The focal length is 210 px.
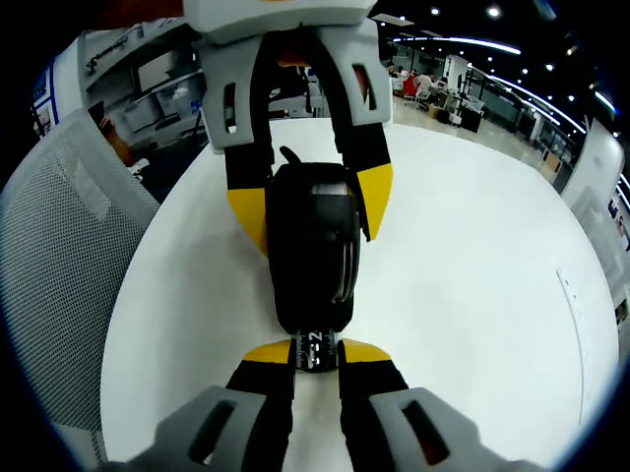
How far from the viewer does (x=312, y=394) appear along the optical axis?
0.341ft

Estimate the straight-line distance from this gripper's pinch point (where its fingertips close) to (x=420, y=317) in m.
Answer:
0.075

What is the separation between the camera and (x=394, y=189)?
239 mm

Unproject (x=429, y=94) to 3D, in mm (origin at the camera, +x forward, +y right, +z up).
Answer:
(3246, 2476, 3299)

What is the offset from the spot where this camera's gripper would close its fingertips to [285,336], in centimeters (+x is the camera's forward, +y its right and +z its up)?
(0.4, -2.6, -0.1)

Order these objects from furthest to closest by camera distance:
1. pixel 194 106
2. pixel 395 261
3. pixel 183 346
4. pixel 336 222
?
pixel 194 106 → pixel 395 261 → pixel 183 346 → pixel 336 222

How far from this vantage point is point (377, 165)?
100 mm

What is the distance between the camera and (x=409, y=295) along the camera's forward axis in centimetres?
14.9

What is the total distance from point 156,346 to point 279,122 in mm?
461

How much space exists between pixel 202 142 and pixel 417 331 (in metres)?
1.509

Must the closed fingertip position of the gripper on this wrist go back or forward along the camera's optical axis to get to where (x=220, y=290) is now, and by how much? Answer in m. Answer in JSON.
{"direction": "forward", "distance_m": 0.024}

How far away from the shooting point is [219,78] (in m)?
0.071

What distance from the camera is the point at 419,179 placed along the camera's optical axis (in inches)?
10.23

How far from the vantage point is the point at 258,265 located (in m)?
0.165

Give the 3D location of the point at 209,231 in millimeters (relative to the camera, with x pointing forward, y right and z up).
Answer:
(189, -109, 12)

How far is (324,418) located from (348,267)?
0.314ft

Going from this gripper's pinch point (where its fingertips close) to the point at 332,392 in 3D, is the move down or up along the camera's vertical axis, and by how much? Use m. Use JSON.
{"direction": "down", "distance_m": 0.031}

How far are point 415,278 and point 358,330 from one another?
0.068 m

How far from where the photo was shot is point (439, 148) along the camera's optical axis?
0.352 m

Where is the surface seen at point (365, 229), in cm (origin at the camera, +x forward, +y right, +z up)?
(12.2, 2.8, 0.8)

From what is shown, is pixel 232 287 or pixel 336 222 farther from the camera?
pixel 232 287

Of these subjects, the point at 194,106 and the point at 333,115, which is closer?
the point at 333,115

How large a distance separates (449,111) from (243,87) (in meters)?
4.889

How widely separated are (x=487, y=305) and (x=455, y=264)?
5.4 centimetres

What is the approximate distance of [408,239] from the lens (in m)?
0.187

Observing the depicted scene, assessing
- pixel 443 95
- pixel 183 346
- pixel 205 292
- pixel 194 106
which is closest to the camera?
pixel 183 346
